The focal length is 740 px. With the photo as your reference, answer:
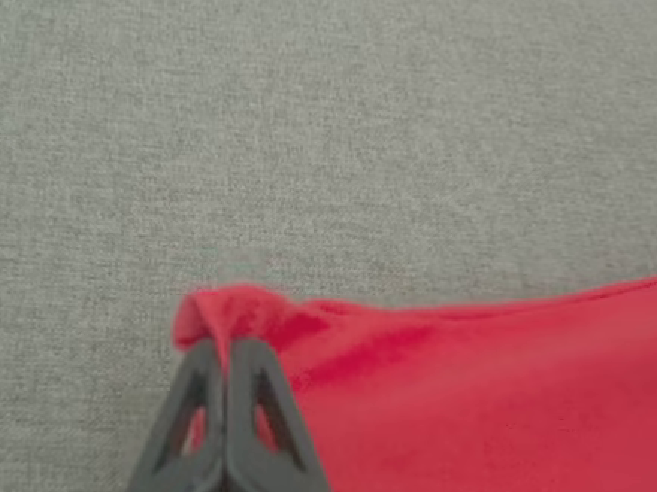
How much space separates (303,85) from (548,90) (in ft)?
0.257

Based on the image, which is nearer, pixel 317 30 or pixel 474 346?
pixel 474 346

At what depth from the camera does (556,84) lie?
240 millimetres

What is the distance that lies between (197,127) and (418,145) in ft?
0.201

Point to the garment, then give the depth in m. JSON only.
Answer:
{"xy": [605, 412], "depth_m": 0.172}

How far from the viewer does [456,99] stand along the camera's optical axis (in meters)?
0.224

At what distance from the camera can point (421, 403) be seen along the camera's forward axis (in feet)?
0.521

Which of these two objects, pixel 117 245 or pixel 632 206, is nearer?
pixel 117 245

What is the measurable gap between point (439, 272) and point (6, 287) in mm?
103

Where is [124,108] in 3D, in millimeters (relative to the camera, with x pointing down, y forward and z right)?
(-37, 190, -55)

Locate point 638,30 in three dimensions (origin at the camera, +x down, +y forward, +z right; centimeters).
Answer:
(-7.5, 27.3, 10.5)

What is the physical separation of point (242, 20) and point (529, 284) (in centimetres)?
11.3

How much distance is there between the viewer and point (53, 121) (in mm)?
181

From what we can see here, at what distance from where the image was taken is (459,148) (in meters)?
0.212

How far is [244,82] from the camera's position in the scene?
0.206 m

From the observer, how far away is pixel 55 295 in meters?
0.155

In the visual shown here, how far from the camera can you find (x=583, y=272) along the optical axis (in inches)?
7.77
